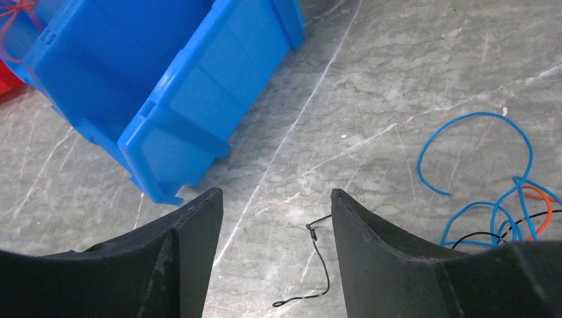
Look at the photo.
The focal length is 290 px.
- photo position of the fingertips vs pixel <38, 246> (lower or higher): Higher.
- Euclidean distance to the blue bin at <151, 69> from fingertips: 0.26 m.
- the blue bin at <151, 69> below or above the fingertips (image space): Above.
